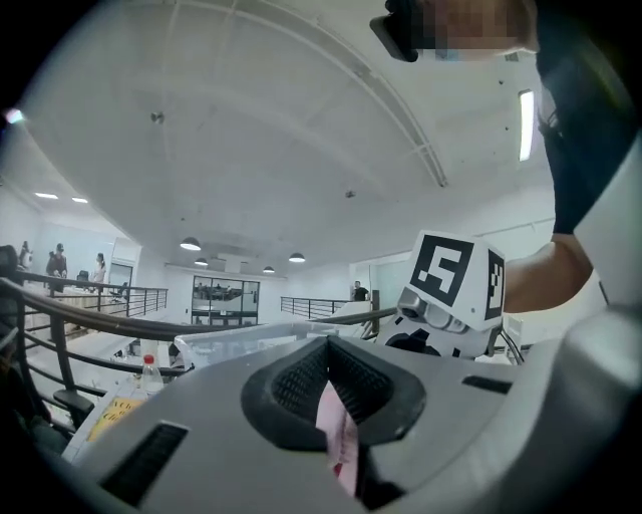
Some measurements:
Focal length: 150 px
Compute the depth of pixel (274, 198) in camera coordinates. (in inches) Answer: approx. 143.1 inches
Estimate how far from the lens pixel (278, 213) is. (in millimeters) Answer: approx. 4271 millimeters
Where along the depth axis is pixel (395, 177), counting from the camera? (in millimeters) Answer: approx. 2858 millimeters
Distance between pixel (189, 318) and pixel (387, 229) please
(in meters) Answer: approx. 8.805 meters
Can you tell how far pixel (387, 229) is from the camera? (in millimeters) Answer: approx. 3674 millimeters
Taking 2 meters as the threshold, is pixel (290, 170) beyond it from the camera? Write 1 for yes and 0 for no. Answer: 1
